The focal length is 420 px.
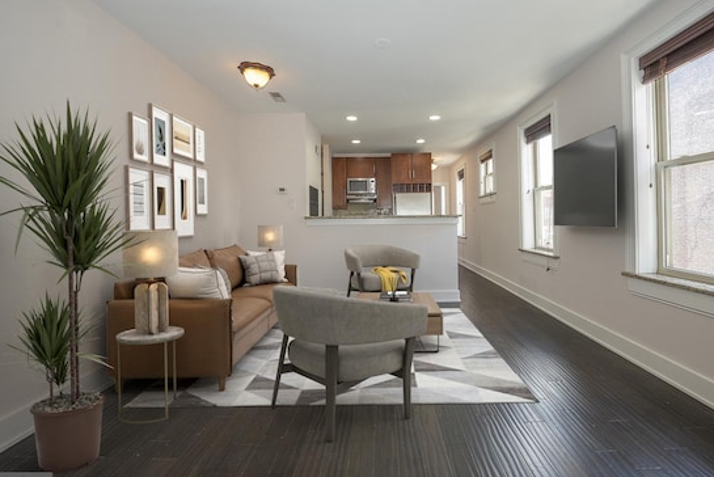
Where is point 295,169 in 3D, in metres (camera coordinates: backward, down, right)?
(-5.88, -0.98, -0.85)

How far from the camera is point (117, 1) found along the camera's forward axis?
289 centimetres

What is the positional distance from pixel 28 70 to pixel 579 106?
4.44 m

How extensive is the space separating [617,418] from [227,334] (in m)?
2.44

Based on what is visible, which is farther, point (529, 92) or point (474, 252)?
point (474, 252)

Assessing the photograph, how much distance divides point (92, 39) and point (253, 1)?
3.73ft

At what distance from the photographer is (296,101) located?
5.26 meters

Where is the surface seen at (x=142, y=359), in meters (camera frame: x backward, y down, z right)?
(-2.87, 0.80, -1.41)

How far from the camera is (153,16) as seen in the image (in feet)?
10.1

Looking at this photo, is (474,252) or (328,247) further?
(474,252)

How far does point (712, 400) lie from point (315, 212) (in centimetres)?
531

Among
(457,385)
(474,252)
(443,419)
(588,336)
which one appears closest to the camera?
(443,419)

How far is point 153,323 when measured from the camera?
2.56 m

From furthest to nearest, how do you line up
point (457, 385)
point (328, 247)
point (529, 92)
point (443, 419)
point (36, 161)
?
point (328, 247) → point (529, 92) → point (457, 385) → point (443, 419) → point (36, 161)

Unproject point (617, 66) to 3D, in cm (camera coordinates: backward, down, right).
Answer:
(-336, -147, 223)

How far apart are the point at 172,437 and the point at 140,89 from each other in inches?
106

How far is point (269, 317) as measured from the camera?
3.93 metres

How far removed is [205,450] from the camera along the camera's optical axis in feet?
7.20

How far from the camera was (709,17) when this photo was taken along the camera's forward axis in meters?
2.41

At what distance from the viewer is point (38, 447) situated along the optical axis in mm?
2041

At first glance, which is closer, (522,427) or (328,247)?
(522,427)

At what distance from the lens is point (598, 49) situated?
3594mm

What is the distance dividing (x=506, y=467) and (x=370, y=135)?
604 cm
